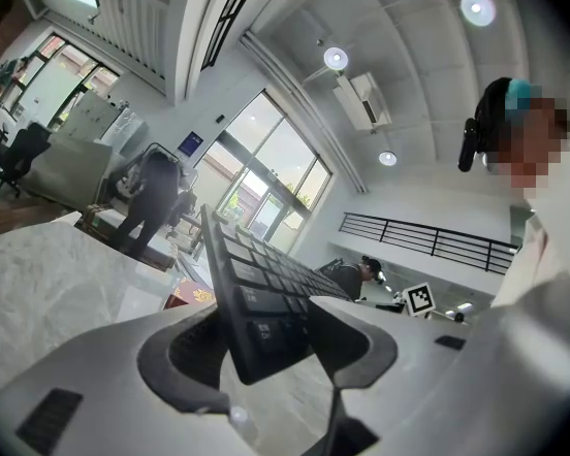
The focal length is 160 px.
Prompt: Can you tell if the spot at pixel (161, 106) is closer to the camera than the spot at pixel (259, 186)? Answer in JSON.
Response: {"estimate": true}

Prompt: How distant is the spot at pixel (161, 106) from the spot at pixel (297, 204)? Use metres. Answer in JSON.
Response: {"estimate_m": 3.58}

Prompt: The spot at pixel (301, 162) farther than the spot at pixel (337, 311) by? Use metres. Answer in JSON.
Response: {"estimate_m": 3.62}

